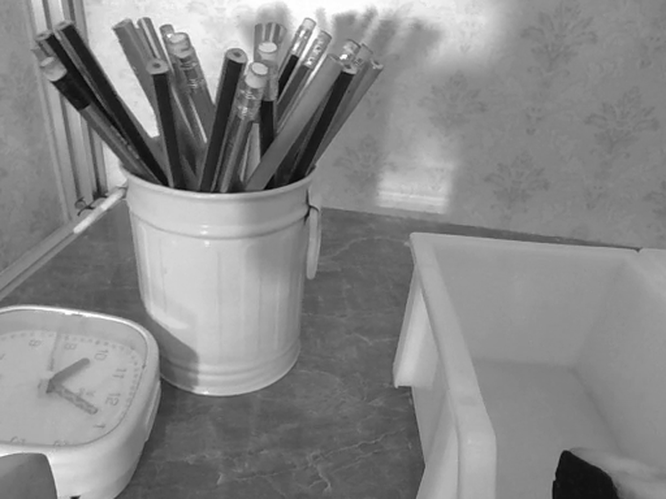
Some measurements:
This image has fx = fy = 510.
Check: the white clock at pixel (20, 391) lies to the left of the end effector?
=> Yes.
